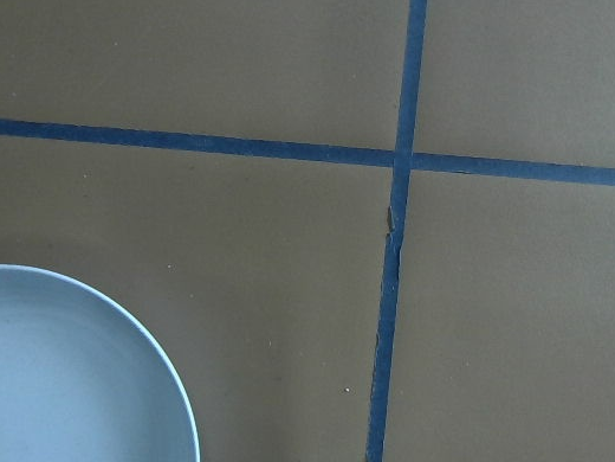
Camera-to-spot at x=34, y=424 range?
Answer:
approx. 34.0 cm
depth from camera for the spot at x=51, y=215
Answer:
approx. 34.4 cm
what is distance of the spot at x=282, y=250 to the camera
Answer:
approx. 33.3 cm
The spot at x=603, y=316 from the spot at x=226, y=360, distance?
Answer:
approx. 22.8 cm
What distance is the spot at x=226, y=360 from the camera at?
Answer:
approx. 33.6 cm
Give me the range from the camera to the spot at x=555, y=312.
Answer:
approx. 32.2 cm
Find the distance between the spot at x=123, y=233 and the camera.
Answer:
approx. 34.0 cm
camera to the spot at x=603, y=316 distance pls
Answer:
approx. 32.0 cm
